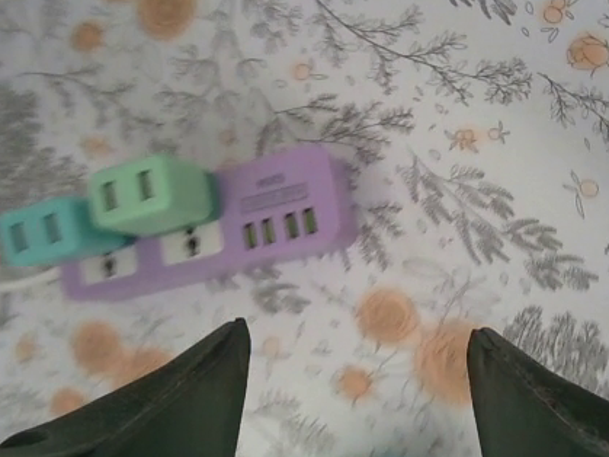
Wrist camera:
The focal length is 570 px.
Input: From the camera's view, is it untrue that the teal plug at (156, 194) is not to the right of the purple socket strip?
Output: No.
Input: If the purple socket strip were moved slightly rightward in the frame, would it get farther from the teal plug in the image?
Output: Yes.
